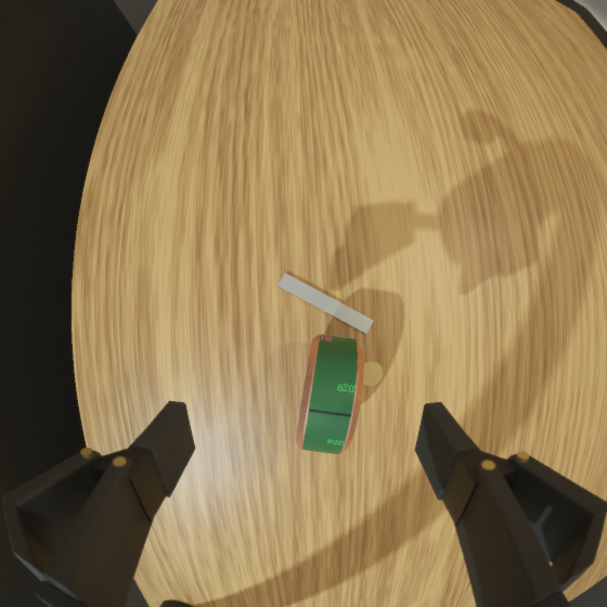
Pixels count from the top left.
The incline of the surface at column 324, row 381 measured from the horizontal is 25 degrees.
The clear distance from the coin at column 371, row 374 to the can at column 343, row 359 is 0.8cm.
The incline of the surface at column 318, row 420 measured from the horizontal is 8 degrees.
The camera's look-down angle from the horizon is 85 degrees.
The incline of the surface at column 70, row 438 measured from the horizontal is 90 degrees.
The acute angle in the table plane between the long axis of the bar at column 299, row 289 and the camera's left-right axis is 29 degrees.
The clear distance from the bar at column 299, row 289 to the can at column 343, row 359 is 2.1cm.
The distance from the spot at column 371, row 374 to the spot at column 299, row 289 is 9.5cm.
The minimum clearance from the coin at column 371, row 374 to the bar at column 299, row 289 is 2.4cm.
